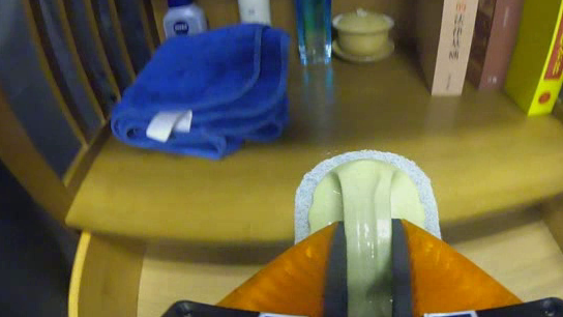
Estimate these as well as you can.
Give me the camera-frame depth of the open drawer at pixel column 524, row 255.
I'd estimate 31.4 centimeters.
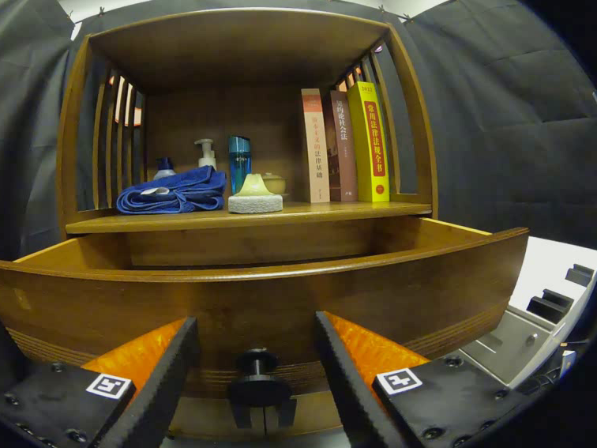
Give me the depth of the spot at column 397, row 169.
I'd estimate 46.9 centimeters.
